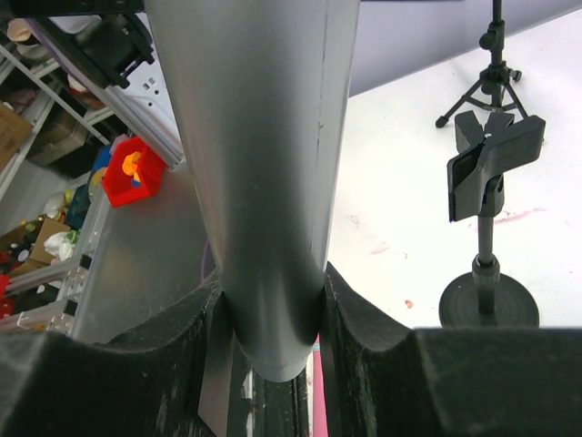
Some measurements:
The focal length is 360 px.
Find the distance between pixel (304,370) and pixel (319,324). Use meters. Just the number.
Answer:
0.421
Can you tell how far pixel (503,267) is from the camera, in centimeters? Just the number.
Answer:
46.4
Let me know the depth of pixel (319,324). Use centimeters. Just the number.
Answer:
11.8
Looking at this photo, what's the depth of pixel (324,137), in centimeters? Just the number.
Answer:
6.7
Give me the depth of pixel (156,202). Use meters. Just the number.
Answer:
0.867
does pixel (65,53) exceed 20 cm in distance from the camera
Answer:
Yep.
